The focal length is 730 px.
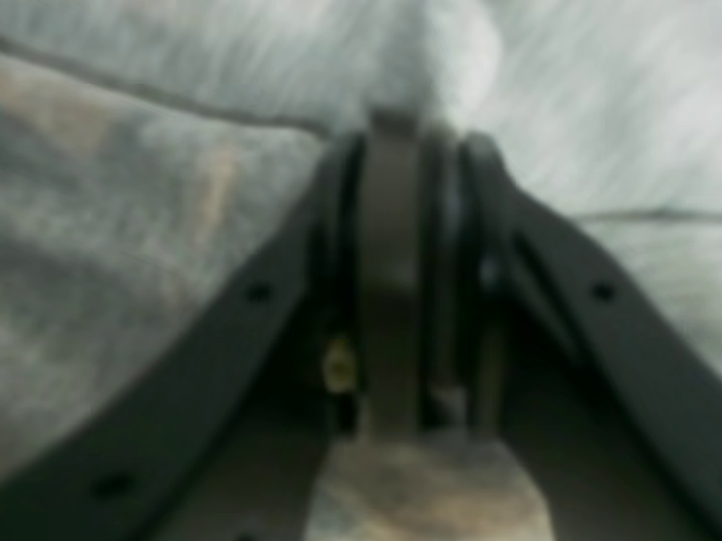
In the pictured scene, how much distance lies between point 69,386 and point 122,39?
63 mm

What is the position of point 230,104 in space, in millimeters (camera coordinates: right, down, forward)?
(-23, -30, 134)

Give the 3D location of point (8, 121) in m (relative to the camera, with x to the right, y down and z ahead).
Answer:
(-0.065, -0.028, 0.142)

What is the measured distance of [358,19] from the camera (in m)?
0.128

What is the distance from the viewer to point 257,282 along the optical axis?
87 millimetres

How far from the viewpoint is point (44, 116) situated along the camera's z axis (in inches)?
5.51

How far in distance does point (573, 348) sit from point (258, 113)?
7.9 centimetres

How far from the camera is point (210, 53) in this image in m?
0.134

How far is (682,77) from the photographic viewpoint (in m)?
0.118

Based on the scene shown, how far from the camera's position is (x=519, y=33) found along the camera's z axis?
124mm

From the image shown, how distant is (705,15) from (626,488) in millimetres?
88

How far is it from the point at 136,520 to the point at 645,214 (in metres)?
0.095

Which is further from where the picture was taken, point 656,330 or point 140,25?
point 140,25

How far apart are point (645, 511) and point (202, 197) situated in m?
0.086

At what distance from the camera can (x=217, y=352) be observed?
0.076 metres

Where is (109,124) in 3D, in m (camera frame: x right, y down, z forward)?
(-0.045, -0.027, 0.136)

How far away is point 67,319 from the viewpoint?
0.130m

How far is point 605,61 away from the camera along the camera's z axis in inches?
4.74

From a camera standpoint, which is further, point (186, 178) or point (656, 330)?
point (186, 178)
